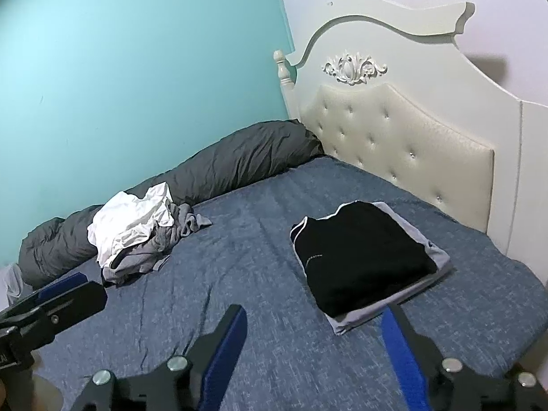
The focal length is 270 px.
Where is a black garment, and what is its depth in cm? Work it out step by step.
Position in the image: (358, 257)
Edges: (305, 274), (406, 233)
Span in pixels = √((406 - 305)² + (274 - 233)²) = 109 px
Physical span ≈ 21.8 cm
Depth = focal length · physical span / span in pixels = 270 · 21.8 / 109 = 54.0 cm
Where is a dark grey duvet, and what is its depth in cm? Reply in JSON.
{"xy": [313, 402], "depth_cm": 37.7}
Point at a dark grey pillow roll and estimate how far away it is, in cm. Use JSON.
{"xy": [264, 148], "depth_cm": 115.4}
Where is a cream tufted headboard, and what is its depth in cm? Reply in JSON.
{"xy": [385, 86], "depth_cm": 65.2}
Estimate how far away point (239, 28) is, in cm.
112.3
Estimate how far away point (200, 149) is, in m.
1.39
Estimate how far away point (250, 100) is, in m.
1.37
